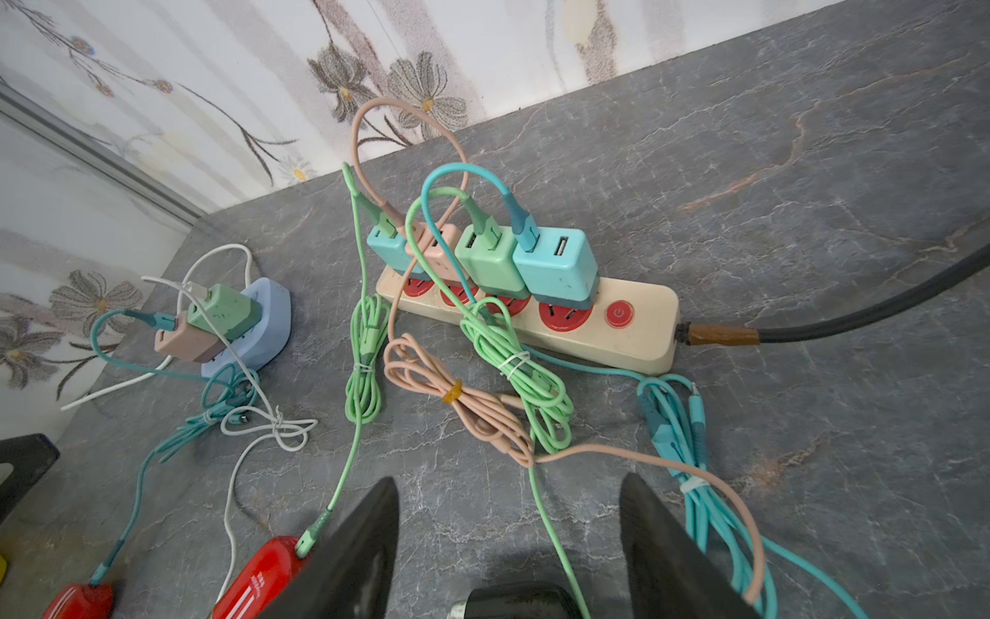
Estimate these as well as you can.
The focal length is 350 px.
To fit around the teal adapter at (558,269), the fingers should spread 5.2 centimeters.
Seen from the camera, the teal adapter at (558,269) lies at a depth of 18.7 centimeters.
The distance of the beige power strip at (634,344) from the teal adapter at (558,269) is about 6.1 centimeters.
